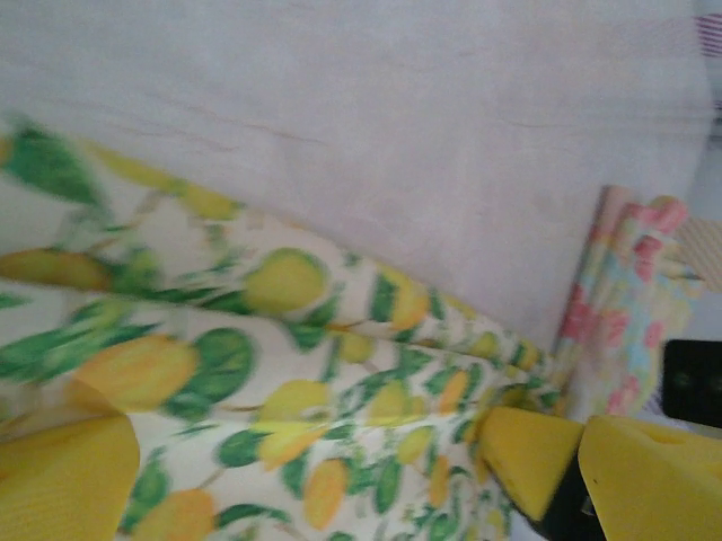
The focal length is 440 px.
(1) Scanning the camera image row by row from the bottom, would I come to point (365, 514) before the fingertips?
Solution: Yes.
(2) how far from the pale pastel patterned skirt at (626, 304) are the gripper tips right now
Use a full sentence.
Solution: Right now, the pale pastel patterned skirt at (626, 304) is 306 millimetres from the gripper tips.
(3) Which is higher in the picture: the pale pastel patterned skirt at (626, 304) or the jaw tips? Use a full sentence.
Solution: In the picture, the pale pastel patterned skirt at (626, 304) appears higher than the jaw tips.
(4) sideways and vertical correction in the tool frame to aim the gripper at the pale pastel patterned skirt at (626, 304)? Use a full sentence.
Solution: To line the gripper up with the pale pastel patterned skirt at (626, 304) in its own frame, it should move 200 millimetres to the right and 91 millimetres down.
